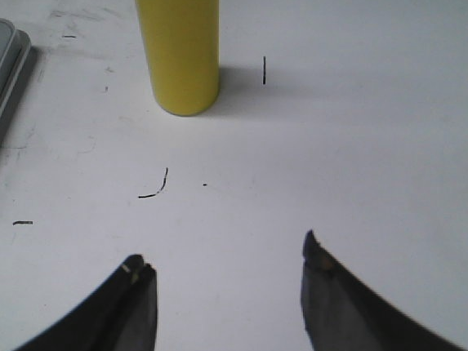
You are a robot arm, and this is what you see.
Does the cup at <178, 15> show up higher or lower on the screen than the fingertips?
Higher.
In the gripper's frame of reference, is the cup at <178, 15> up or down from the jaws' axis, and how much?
7.4 centimeters up.
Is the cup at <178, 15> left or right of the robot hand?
left
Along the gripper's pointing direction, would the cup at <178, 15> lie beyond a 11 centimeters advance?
Yes.
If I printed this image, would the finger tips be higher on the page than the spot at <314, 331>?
Yes.
